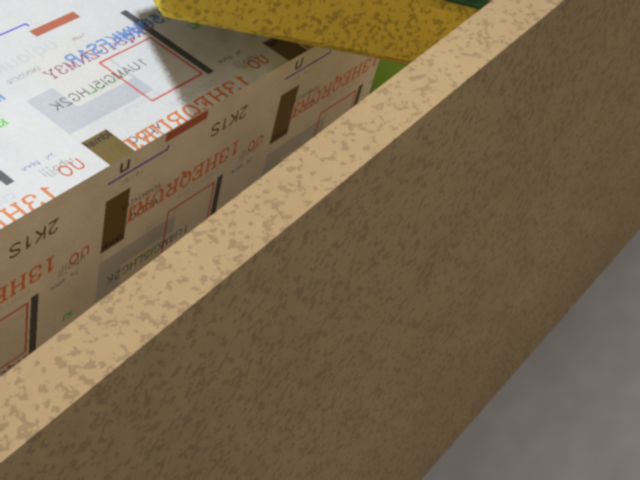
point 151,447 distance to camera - 176 millimeters
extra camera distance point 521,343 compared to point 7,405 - 211 millimeters
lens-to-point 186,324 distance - 164 millimeters
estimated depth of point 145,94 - 269 millimeters
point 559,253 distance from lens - 337 millimeters
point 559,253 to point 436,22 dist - 90 millimeters
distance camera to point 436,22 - 285 millimeters
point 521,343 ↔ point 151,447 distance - 204 millimeters
